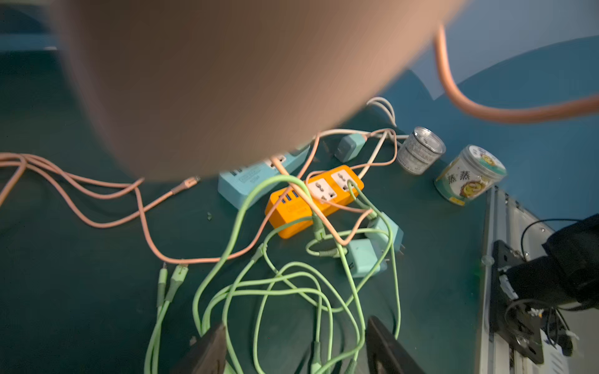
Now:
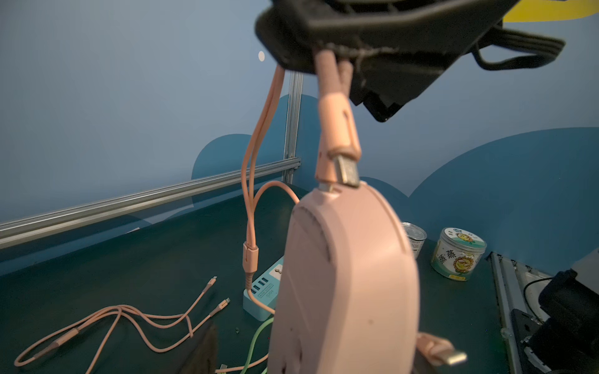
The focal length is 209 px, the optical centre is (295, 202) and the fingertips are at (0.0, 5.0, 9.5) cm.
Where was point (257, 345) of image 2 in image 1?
[241, 234]
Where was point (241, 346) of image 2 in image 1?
[214, 236]
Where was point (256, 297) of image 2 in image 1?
[237, 180]
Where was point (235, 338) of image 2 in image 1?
[206, 224]
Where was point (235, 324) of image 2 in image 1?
[206, 209]
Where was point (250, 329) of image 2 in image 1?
[225, 218]
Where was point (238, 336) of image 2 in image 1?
[210, 223]
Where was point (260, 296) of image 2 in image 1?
[241, 180]
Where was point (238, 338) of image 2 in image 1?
[210, 226]
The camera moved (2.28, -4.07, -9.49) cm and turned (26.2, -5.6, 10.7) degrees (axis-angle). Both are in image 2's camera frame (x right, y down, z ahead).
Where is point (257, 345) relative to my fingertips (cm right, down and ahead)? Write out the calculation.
In image 1: (241, 234)
Lens distortion: small, but non-square pixels can throw off triangulation
Estimated depth ≈ 29.5 cm
Right of the camera ≈ -5.3 cm
Down from the camera ≈ 18.8 cm
Offset = (right, down, depth) - fingertips = (-5.3, 18.8, 29.5) - (0.0, 5.0, 9.5) = (-5.3, 13.8, 20.0) cm
Would closing now pinch that exact spot? no
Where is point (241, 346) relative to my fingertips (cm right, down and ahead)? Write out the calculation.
In image 1: (214, 236)
Lens distortion: small, but non-square pixels can throw off triangulation
Estimated depth ≈ 29.2 cm
Right of the camera ≈ -7.5 cm
Down from the camera ≈ 18.7 cm
Offset = (right, down, depth) - fingertips = (-7.5, 18.7, 29.2) - (0.0, 5.0, 9.5) = (-7.5, 13.7, 19.7) cm
Would closing now pinch that exact spot? no
